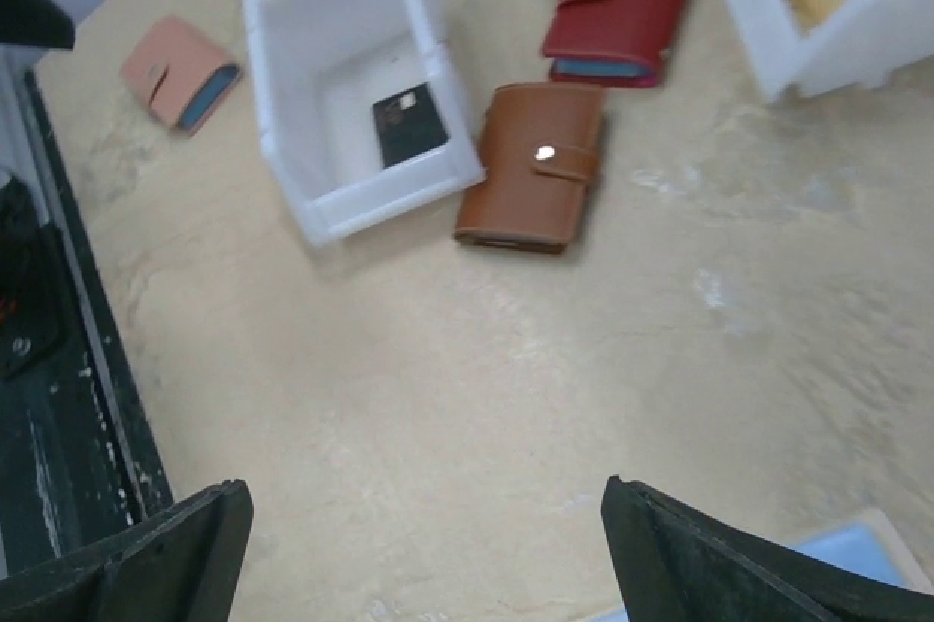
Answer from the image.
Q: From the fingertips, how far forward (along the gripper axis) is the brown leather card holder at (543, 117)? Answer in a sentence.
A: Ignoring sideways offset, the brown leather card holder at (543, 117) is ahead of the fingertips along the tool axis by 29.2 centimeters.
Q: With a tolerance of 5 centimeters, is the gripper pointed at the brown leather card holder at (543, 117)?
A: no
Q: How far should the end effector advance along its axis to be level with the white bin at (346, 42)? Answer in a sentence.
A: Along where the gripper points, the separation between its tips and the white bin at (346, 42) is 42.0 centimeters.
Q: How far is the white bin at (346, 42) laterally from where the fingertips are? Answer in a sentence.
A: Measured sideways from the fingers, the position of the white bin at (346, 42) is 6.4 centimeters left.
